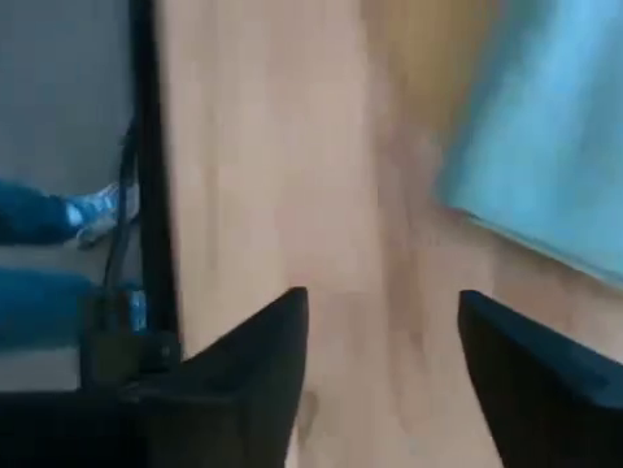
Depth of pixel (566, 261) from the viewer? I'd estimate 6.0in.
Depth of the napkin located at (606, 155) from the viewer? I'd estimate 5.9in.
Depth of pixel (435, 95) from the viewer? I'd estimate 6.7in.
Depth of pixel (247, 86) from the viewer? I'd estimate 7.7in.
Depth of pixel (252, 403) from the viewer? I'd estimate 2.4in.
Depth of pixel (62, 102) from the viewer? I'd estimate 44.3in.
